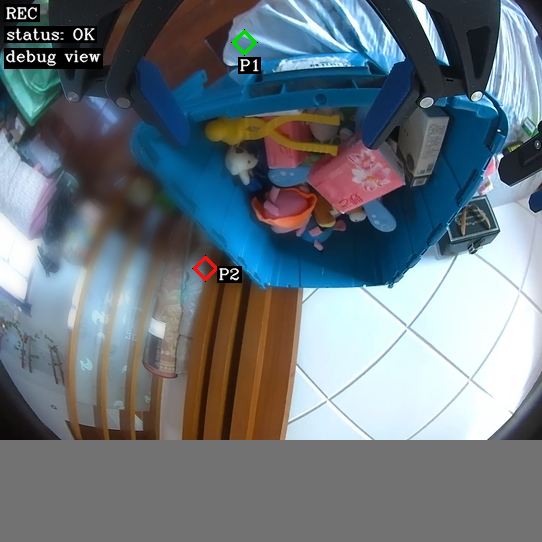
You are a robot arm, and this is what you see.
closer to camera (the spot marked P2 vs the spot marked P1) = spot marked P1
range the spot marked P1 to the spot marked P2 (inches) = 39.2
